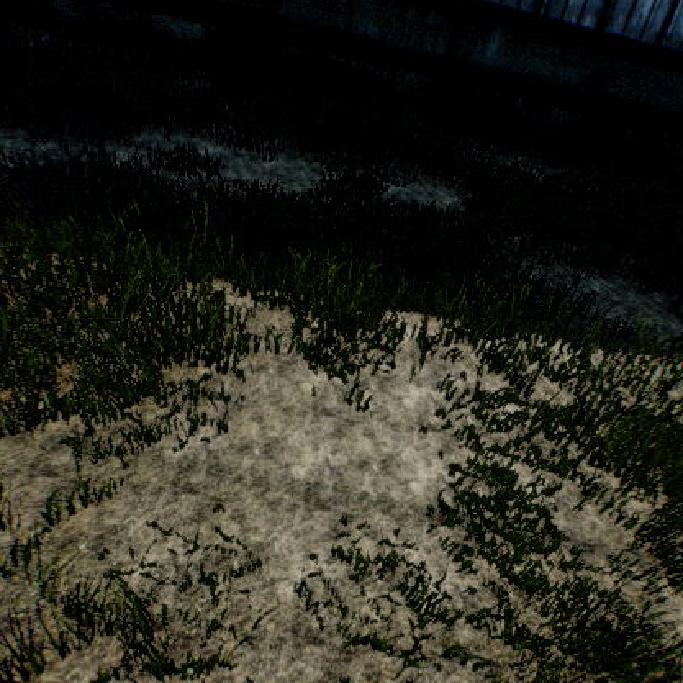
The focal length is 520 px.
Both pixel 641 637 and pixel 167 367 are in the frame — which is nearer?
pixel 641 637

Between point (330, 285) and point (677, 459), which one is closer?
point (677, 459)

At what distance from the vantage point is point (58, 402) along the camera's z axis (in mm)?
4153

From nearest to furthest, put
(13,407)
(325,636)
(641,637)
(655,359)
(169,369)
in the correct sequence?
(325,636), (641,637), (13,407), (169,369), (655,359)

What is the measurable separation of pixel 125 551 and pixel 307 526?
4.10 feet

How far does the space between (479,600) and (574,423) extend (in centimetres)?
232

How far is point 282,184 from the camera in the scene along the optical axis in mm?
8373

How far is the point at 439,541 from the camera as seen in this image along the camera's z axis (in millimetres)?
3827

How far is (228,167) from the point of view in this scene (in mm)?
8447

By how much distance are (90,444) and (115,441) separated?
0.17 metres

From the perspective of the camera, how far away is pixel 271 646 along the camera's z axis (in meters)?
3.07

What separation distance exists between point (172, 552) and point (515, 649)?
2.37 metres

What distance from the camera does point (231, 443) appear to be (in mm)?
4260

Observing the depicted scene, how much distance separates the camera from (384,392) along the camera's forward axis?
5.09 metres

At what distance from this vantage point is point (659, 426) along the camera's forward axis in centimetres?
504

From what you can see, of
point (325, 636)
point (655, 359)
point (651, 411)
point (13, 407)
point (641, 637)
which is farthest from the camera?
point (655, 359)

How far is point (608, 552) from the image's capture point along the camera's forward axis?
407 centimetres

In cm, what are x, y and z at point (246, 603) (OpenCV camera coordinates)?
(-62, 171, 325)

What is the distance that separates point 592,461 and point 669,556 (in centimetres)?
98

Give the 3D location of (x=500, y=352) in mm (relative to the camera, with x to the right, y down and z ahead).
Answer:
(1731, 151, 5687)

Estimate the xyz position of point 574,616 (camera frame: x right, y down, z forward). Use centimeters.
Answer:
(163, 193, 345)

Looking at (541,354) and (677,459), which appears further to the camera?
(541,354)

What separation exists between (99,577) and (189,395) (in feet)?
5.55
